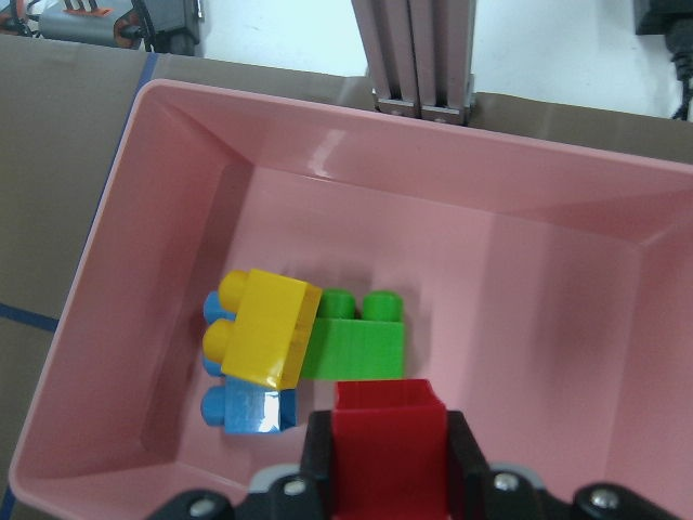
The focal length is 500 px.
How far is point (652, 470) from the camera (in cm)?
25.0
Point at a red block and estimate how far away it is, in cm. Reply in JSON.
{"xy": [388, 423], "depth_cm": 14.0}
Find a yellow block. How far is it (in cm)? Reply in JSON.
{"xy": [258, 349], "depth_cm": 28.6}
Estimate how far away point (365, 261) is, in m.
0.35
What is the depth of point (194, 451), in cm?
35.0
